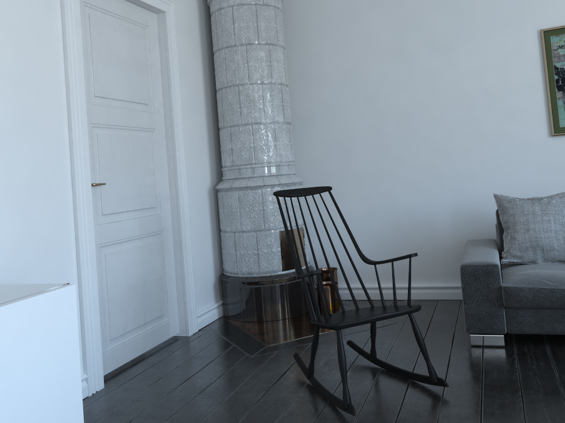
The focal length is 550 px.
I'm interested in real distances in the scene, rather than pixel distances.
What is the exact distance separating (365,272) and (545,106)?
1.93 meters

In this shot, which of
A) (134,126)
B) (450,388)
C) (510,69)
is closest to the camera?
(450,388)

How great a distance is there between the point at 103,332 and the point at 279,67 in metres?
2.34

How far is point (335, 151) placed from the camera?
4662 mm

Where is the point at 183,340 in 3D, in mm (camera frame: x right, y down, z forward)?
(-687, 888, 3986)

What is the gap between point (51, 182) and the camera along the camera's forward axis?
9.48 ft

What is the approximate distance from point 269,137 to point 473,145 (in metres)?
1.60

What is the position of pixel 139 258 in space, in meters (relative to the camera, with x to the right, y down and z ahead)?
(-0.93, 0.30, 3.67)

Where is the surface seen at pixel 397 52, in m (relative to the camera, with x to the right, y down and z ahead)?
(0.95, -1.31, 4.40)

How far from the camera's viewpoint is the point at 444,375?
9.58 feet

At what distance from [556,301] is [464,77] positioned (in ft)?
6.33

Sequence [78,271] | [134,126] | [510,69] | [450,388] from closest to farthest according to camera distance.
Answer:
[450,388] → [78,271] → [134,126] → [510,69]

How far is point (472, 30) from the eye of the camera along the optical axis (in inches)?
164

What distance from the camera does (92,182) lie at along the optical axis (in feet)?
10.7

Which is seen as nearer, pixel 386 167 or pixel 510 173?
pixel 510 173

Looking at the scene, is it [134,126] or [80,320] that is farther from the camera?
[134,126]

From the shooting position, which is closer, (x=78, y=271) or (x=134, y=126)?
(x=78, y=271)

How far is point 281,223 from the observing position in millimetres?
4284

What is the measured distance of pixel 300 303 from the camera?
4.36m

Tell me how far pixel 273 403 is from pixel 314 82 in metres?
2.79

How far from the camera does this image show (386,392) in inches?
110

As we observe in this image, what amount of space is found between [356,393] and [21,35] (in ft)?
7.97

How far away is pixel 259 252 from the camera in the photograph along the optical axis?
426 cm
